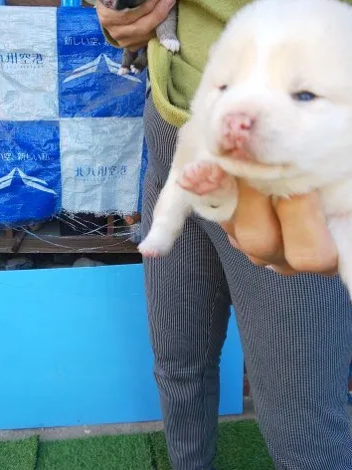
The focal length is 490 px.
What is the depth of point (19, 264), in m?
2.396
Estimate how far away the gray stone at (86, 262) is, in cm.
238.9
